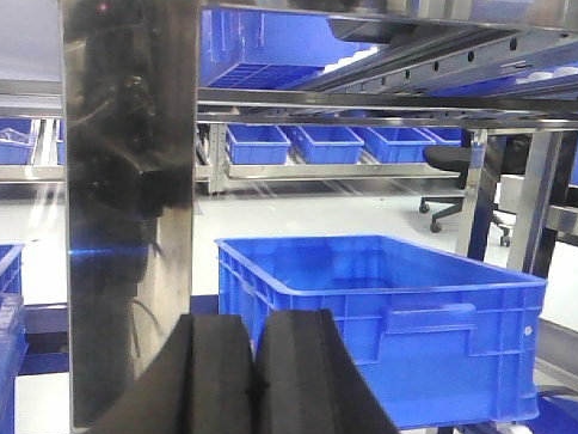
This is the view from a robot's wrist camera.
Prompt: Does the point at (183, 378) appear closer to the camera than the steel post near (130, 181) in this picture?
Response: Yes.

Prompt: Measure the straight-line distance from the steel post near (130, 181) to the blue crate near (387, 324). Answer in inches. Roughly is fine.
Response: 20in.

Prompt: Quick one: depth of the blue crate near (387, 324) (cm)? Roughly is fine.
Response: 64cm.

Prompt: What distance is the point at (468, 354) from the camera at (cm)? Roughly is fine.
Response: 68cm.

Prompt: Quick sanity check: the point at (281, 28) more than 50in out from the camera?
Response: No.

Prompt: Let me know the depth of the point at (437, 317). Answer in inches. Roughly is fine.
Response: 26in.

